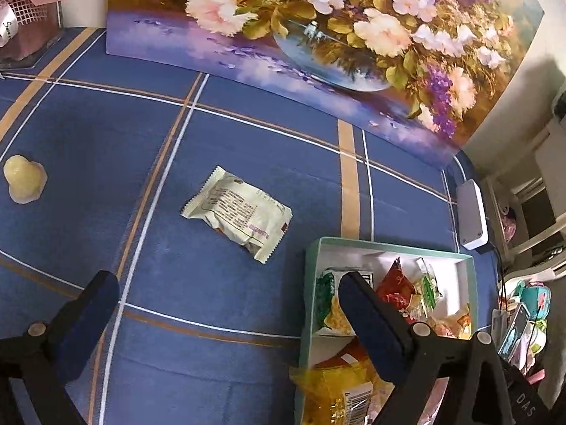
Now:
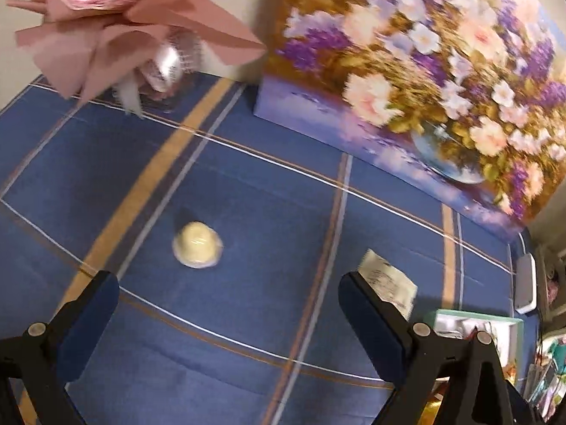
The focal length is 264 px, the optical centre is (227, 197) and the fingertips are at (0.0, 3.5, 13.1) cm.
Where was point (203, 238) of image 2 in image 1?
[18, 169]
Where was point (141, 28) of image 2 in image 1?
out of view
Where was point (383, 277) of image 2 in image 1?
[230, 196]
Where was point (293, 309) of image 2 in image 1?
[113, 239]
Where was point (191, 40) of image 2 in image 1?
out of view
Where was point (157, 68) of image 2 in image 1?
out of view
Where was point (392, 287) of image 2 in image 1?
[243, 208]
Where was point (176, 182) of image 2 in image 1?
[20, 127]
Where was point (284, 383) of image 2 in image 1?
[110, 328]
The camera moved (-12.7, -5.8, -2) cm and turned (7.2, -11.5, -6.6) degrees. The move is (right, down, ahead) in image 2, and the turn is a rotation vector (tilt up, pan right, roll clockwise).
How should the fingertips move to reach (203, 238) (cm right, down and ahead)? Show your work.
Same point in image 1: (18, 169)
Lens distortion: too large to triangulate
Depth ≈ 24.2 cm
Right of the camera = (x − centre x) × depth / focal length = (203 − 227) × 24.2 / 264 = -2.2 cm
Down from the camera = (y − centre y) × depth / focal length = (238 − 197) × 24.2 / 264 = 3.8 cm
Offset = (right, down, depth) − fingertips = (-2.2, 3.8, 24.2) − (0.0, 3.5, 13.1) = (-2.2, 0.3, 11.1) cm
Between the fingers? no
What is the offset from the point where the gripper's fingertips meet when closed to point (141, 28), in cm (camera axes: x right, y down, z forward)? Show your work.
Same point in image 1: out of view, so can't triangulate
Depth ≈ 17.6 cm
Right of the camera ≈ -7.0 cm
Down from the camera ≈ -13.8 cm
Offset = (right, down, depth) − fingertips = (-7.0, -13.8, 17.6) − (0.0, 3.5, 13.1) = (-7.0, -17.3, 4.5) cm
Between the fingers? no
